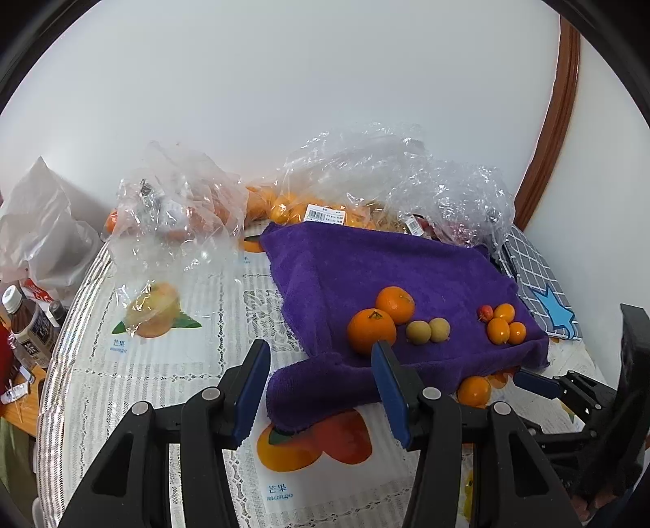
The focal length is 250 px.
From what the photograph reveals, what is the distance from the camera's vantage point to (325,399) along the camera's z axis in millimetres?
161

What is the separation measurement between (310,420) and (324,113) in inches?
16.74

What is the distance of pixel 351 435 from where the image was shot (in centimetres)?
15.9

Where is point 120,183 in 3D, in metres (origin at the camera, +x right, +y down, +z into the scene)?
(-0.248, -0.120, 0.216)

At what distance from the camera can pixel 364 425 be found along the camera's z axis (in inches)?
6.62

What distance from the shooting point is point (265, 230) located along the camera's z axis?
13.21 inches

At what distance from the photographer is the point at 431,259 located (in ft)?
1.215

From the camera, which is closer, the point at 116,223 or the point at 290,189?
the point at 116,223

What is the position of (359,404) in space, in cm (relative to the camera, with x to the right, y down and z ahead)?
(3.0, 9.8, 17.9)

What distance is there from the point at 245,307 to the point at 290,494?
0.559ft

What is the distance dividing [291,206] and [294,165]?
0.234ft

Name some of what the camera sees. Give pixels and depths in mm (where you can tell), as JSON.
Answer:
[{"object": "small red fruit", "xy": [484, 313], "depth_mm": 284}, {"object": "bottle", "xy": [29, 325]}, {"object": "white bag", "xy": [41, 228]}, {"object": "purple towel", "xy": [366, 268], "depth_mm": 318}, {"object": "loose orange fruit", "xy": [473, 390], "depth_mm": 181}]

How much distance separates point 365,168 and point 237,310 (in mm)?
319

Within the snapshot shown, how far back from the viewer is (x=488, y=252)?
1.329ft

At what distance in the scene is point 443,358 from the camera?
9.04 inches

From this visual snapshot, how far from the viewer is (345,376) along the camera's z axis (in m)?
0.159

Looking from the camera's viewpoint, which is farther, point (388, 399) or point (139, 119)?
point (139, 119)
